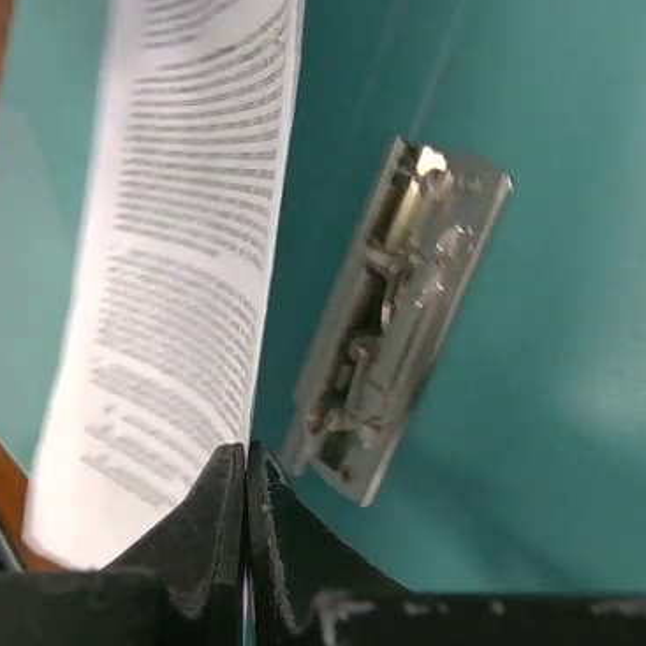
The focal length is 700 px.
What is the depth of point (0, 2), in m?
0.367
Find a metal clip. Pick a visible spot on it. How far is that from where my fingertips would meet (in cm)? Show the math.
Where the fingertips would meet: pixel (246, 461), depth ≈ 14.9 cm
Metal clip: pixel (437, 203), depth ≈ 18.8 cm
Forward = object depth - fingertip depth = 18.8 - 14.9 = 3.9 cm
Right of the fingertips ≈ 5.2 cm
Down from the fingertips ≈ -6.5 cm
Distance = √(forward² + right² + down²) = √(3.9² + 5.2² + (-6.5)²) = 9.2 cm
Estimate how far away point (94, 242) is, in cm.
29.5
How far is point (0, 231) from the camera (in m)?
0.368
